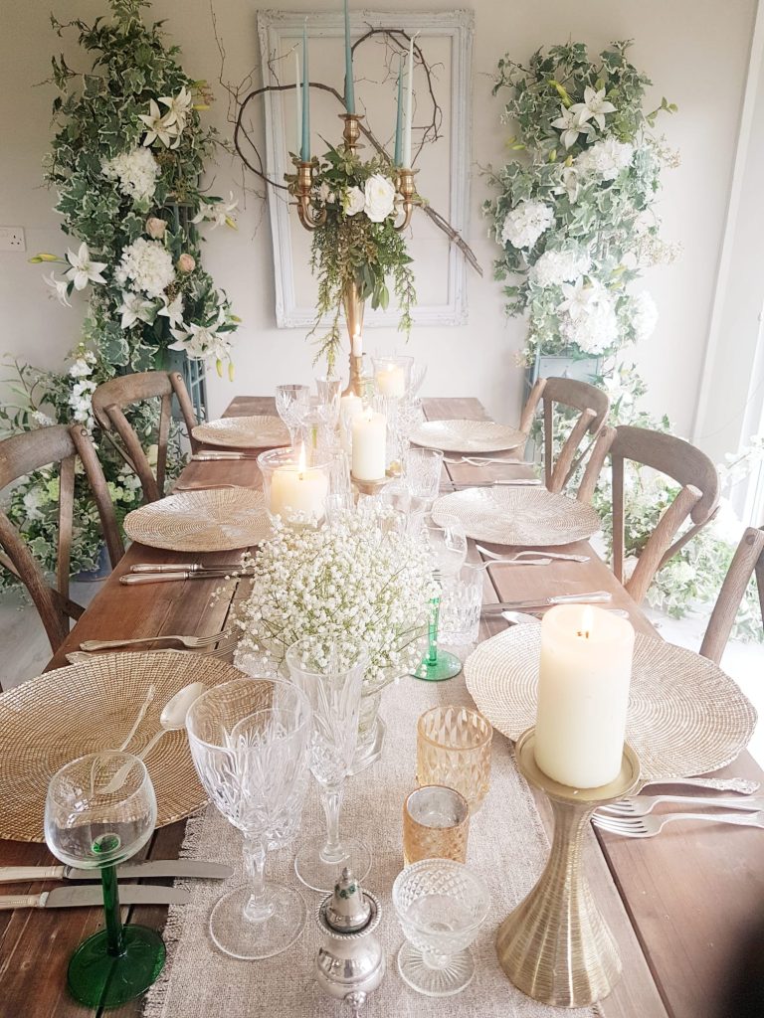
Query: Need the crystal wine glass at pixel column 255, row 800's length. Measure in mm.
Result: 225 millimetres
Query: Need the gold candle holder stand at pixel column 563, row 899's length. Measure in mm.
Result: 208 millimetres
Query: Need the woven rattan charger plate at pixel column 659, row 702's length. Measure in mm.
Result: 301 millimetres
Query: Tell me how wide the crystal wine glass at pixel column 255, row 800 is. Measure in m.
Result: 0.073 metres
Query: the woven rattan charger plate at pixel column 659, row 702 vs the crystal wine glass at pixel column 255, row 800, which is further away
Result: the woven rattan charger plate
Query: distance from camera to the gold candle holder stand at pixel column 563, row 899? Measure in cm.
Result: 83.4 centimetres
